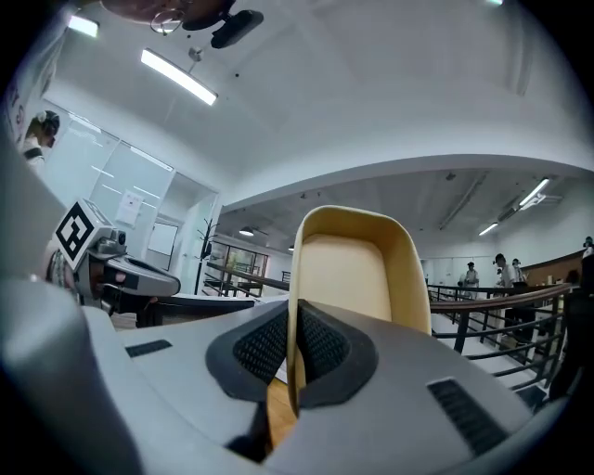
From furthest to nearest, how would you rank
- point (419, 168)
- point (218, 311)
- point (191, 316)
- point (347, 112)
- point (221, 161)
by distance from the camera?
point (221, 161) > point (347, 112) > point (419, 168) > point (218, 311) > point (191, 316)

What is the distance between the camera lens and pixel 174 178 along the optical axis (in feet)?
6.436

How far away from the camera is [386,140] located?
1.088 m

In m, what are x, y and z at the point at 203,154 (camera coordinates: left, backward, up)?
(1.894, -2.273, 1.624)

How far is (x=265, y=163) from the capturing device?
7.324ft

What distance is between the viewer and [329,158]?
1437 mm

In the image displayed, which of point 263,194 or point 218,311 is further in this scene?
point 263,194

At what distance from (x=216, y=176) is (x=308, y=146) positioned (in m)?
1.970

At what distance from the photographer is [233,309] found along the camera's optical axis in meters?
0.378

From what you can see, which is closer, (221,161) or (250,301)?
(250,301)

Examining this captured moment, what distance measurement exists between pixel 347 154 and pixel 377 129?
0.466 metres

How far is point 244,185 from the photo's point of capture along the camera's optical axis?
7.996 feet

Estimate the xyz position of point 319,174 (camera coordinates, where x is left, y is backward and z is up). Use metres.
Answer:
(-0.232, -1.430, 0.651)

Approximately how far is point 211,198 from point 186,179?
0.610m

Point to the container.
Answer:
(347, 274)

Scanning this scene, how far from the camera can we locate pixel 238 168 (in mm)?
2947

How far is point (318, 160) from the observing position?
151.3 cm

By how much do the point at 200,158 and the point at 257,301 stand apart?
3061 mm
